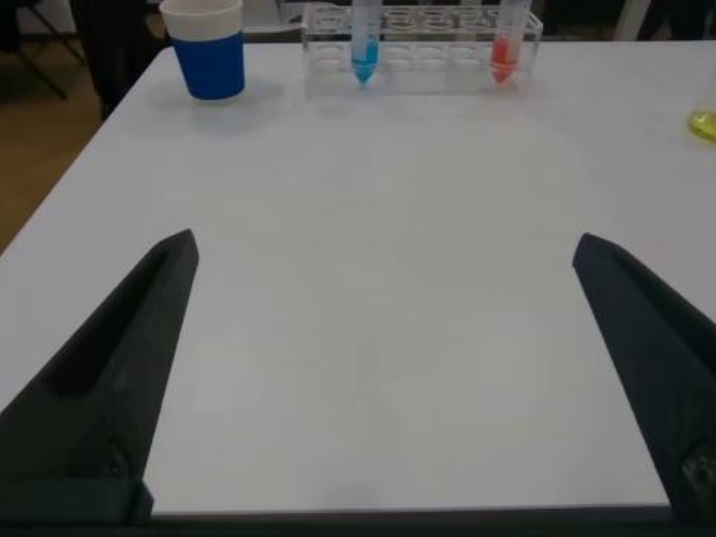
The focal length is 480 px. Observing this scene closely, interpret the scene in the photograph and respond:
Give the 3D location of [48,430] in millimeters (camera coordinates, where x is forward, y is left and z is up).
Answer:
(72, 47, -25)

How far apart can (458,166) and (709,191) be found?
20.1 cm

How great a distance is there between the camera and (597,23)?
3.03m

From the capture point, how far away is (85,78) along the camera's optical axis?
2.30 metres

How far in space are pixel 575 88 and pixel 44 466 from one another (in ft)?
1.93

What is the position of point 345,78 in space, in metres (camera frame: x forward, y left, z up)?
(0.537, 0.014, 0.213)

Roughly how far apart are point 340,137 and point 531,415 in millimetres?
301

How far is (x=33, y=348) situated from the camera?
273 millimetres

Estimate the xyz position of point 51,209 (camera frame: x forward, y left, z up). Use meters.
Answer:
(0.366, 0.238, 0.046)

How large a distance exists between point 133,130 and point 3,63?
2709mm

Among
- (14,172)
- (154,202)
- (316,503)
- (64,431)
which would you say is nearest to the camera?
(64,431)

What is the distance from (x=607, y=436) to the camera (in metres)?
0.24

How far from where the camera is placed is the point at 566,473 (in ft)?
0.74

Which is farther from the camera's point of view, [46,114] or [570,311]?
[46,114]

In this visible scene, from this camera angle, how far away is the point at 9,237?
4.737ft

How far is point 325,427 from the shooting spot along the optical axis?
0.792ft

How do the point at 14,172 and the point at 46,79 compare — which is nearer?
the point at 14,172

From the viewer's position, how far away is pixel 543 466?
0.23 meters

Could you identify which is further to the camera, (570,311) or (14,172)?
(14,172)

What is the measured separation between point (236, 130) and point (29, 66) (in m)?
2.42

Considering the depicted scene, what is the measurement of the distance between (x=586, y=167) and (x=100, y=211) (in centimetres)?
40.0

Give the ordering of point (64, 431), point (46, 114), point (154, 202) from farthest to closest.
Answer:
point (46, 114), point (154, 202), point (64, 431)

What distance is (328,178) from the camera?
401 mm
